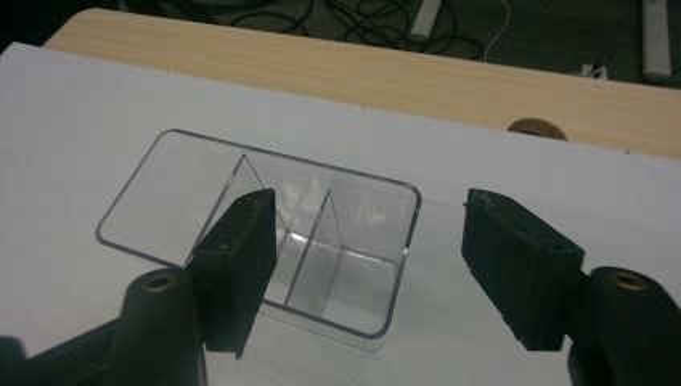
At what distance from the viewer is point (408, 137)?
0.278 m

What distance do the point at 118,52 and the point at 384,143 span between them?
12.88 inches

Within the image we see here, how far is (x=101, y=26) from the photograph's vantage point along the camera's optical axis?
1.356ft

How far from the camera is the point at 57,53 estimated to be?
37.1cm

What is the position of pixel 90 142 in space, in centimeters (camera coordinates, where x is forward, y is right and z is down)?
(30.7, -22.0, -4.4)

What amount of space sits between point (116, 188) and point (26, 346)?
4.67 inches

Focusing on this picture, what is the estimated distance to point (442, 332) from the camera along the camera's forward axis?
209mm

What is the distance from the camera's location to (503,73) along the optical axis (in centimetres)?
32.6

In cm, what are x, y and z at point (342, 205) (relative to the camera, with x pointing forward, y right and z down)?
(25.5, 0.2, 0.9)

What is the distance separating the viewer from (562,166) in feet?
0.832

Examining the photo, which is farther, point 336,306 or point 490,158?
point 490,158

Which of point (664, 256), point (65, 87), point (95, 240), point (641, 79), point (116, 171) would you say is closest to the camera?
point (664, 256)

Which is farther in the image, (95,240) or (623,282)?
(95,240)

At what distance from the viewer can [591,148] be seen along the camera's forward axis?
258 millimetres

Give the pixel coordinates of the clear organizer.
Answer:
(310,264)

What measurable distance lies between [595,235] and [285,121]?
9.56 inches

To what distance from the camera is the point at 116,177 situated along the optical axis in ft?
0.938

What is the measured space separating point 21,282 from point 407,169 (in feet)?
0.956
